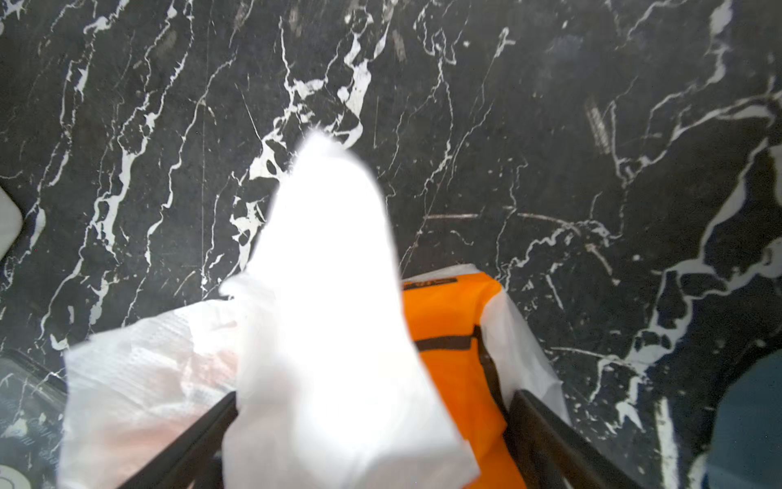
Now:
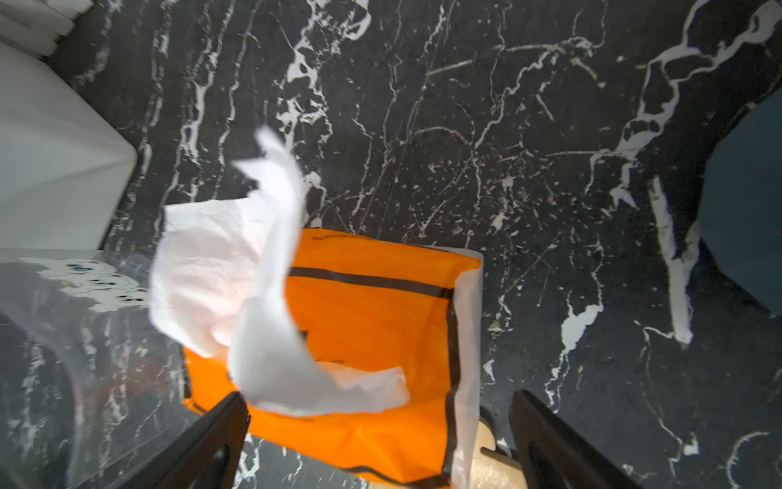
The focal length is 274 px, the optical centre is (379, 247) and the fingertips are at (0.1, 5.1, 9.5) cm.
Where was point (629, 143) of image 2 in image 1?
[640, 355]
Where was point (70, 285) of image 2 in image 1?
out of view
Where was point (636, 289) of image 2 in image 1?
out of view
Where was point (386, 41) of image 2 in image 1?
[379, 163]
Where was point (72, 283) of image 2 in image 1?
out of view
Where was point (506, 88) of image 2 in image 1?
[514, 259]
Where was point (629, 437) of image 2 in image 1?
out of view
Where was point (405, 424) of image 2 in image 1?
out of view
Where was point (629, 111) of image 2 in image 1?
[642, 318]
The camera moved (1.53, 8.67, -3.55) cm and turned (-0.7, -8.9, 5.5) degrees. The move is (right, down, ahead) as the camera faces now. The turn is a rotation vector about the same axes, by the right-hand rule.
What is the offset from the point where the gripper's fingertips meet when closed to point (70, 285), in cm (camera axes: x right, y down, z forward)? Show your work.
Match in image 1: out of view, so can't triangulate
Depth ≈ 17.4 cm
Right of the camera ≈ -19.7 cm
Down from the camera ≈ 2.2 cm
From the fingertips = (right, down, depth) - fingertips = (-19.7, 2.2, 17.4) - (0.1, 5.1, 9.5) = (-19.8, -2.9, 7.9) cm
Between the fingers? no
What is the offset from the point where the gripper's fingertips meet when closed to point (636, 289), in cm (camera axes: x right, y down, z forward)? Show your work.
Match in image 1: out of view, so can't triangulate
Depth ≈ 14.6 cm
Right of the camera ≈ 13.8 cm
Down from the camera ≈ 2.1 cm
From the fingertips = (right, down, depth) - fingertips = (13.8, 2.1, 14.6) - (0.1, 5.1, 9.5) = (13.7, -3.0, 5.1) cm
Between the fingers? no
